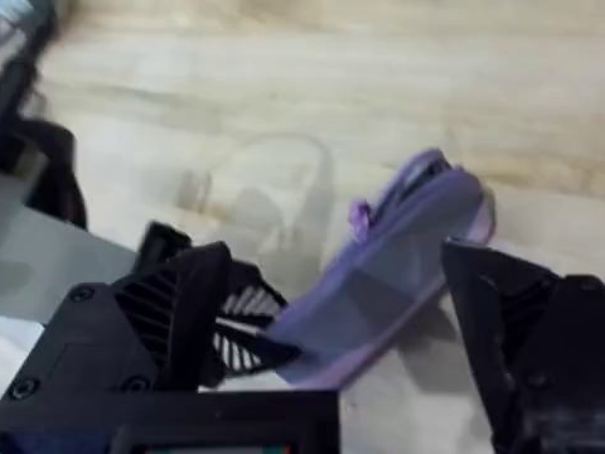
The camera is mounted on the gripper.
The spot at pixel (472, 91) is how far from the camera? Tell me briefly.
Roughly 39.6cm.
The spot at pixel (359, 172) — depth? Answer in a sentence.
I'd estimate 43.2cm.
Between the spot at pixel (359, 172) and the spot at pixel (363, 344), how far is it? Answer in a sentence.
That's roughly 16.3cm.
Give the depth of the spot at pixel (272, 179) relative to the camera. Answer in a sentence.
It's roughly 48.1cm from the lens.
